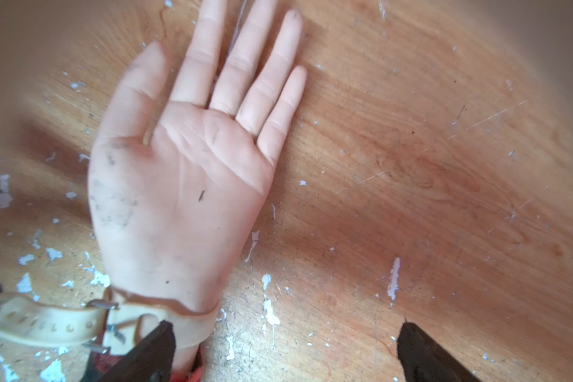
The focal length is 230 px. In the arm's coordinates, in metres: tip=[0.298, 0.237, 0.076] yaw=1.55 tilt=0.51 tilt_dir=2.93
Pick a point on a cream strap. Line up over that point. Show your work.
Cream strap: at (31, 323)
Where the gripper would land: (279, 287)
Offset right in the image ≈ -0.099 m
Offset up in the image ≈ 0.008 m (measured in the arm's xy plane; from this camera angle, the point appears below the landing spot)
Image right, in the arm's axes = (cos(yaw), sin(yaw)) = (cos(1.55), sin(1.55)) = (0.021, 1.000)
Image up, in the arm's axes = (-sin(yaw), cos(yaw)) = (-1.000, 0.021)
Move = offset right * image right + offset up * image up = -0.099 * (0.021, 1.000) + 0.008 * (-1.000, 0.021) = (-0.010, -0.099) m
New position = tip + move = (0.298, 0.237) + (-0.010, -0.099) = (0.288, 0.138) m
Distance to move = sqrt((-0.010)^2 + (-0.099)^2) = 0.100 m
Lined up to begin with (within 0.02 m)? 0.100 >= 0.02, so no
